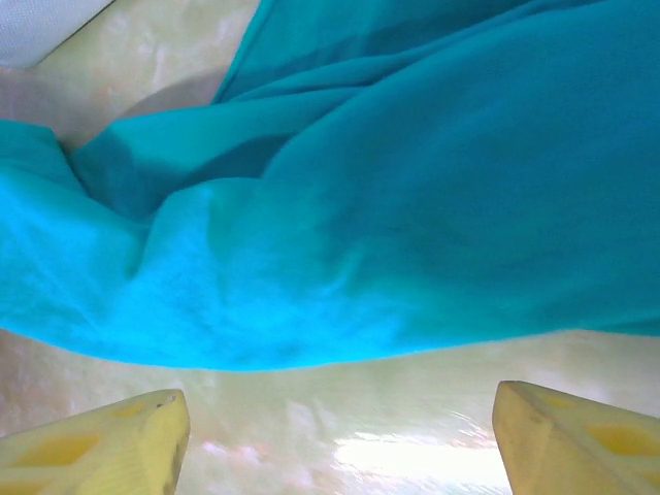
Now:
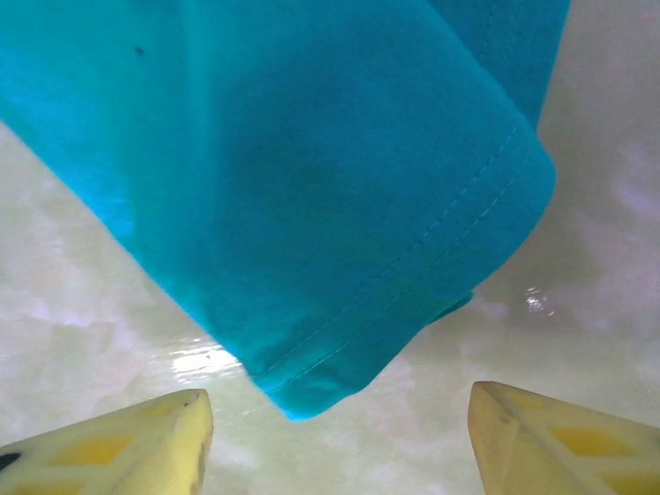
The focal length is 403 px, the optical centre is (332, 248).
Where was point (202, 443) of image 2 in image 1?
on the gripper
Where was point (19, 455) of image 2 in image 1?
on the gripper
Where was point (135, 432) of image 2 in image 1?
on the gripper
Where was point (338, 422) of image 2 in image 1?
out of view
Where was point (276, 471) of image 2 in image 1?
out of view
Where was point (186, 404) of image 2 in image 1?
on the gripper
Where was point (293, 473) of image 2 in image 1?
out of view
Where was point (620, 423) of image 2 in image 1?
on the gripper
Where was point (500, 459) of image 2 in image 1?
on the gripper
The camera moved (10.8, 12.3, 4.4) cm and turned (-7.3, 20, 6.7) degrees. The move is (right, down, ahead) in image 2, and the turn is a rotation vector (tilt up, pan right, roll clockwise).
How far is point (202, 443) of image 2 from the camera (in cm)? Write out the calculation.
Same point in image 1: it moves with the camera, so can't triangulate
Depth: about 9.3 cm
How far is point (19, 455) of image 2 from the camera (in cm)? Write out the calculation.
Same point in image 1: it moves with the camera, so can't triangulate
Depth: about 6.5 cm
